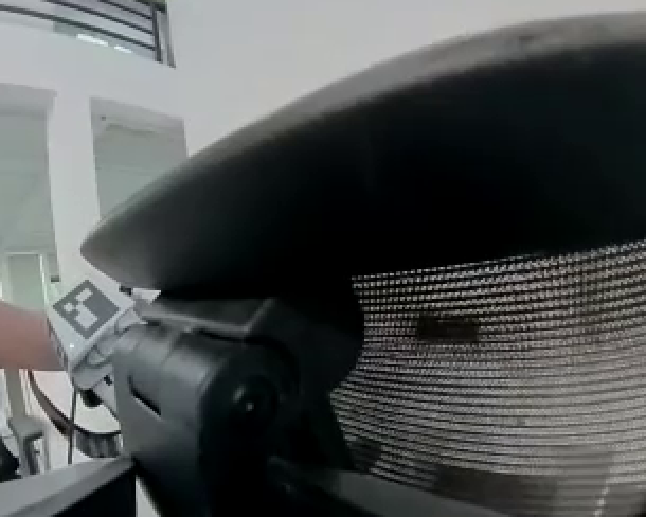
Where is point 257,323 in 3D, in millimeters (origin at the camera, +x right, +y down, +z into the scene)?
(-16, 16, 77)

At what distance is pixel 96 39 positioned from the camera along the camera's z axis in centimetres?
174.2

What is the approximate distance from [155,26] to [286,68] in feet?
5.085

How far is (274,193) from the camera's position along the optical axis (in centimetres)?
6.9

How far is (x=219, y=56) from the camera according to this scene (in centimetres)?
192.2

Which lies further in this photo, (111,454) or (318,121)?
(111,454)

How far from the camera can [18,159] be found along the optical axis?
203.3cm

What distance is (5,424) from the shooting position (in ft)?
2.099

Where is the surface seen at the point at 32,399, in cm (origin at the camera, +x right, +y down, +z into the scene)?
(-91.5, 45.7, 68.1)

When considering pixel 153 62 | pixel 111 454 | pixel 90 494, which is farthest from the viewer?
pixel 153 62

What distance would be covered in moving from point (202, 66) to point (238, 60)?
0.356m

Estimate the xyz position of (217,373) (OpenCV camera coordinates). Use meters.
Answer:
(-0.023, 0.026, 0.067)

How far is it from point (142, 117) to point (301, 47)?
3.833ft

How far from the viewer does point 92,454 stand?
636 mm

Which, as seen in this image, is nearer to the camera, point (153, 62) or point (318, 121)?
point (318, 121)

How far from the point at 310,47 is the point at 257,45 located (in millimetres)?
383

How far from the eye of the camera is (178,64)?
211.4cm

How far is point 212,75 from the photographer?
6.437 ft

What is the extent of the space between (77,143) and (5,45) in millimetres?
737

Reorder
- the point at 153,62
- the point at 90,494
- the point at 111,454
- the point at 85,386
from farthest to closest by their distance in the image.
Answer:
the point at 153,62 → the point at 111,454 → the point at 85,386 → the point at 90,494

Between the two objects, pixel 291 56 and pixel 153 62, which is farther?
pixel 153 62

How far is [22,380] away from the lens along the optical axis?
699 mm

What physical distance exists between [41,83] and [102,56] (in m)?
0.509
